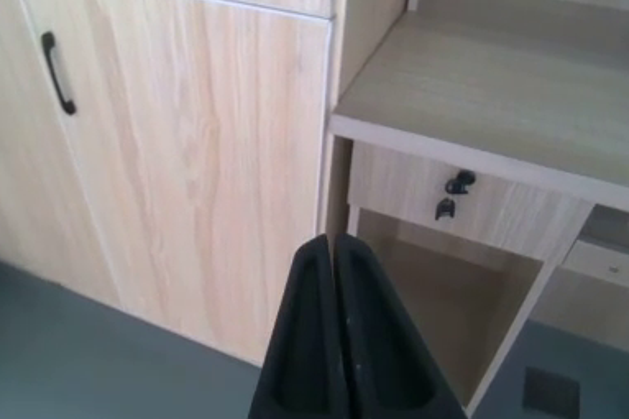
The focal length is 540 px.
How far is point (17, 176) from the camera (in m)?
0.99
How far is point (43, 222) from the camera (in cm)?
106.3
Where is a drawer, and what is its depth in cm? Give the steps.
Pixel: (516, 217)
Endpoints: (352, 175), (565, 230)
Apparent size = sqrt((565 - 352)**2 + (230 - 175)**2) = 220 px
Physical size ~ 27.3 cm
Depth = focal length * physical size / apparent size = 540 * 27.3 / 220 = 67.0 cm
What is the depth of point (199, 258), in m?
0.95
